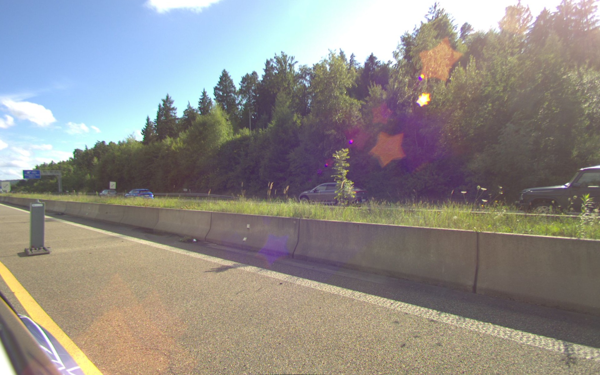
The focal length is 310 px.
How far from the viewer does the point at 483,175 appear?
22.5 metres

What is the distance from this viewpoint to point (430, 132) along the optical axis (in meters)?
24.2

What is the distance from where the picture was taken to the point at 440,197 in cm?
2548

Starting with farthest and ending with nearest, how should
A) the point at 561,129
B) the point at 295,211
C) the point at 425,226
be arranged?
the point at 561,129, the point at 295,211, the point at 425,226

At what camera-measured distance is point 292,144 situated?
39.0 metres

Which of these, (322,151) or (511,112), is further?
(322,151)

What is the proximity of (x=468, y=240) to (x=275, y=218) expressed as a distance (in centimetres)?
408

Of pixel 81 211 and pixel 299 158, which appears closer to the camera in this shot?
pixel 81 211

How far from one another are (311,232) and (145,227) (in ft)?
26.0

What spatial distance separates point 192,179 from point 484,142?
42884 mm

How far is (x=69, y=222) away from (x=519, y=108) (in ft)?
93.3

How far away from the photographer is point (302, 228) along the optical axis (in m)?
6.82

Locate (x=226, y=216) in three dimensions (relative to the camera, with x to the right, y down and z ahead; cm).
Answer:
(-193, 81, 868)

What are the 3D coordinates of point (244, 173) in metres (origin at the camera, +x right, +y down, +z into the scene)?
(-6.96, -1.71, 42.41)

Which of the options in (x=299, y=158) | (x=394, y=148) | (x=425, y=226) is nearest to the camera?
(x=425, y=226)

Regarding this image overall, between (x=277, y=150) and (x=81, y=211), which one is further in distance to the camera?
(x=277, y=150)

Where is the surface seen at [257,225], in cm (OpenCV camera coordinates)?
(-94, 95, 777)

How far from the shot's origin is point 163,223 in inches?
436

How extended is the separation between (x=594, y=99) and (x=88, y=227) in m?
41.8

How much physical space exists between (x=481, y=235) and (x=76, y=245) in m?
9.89

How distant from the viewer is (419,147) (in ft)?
85.1

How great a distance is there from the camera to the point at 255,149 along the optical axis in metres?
42.3

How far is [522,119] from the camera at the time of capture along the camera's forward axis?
71.9ft
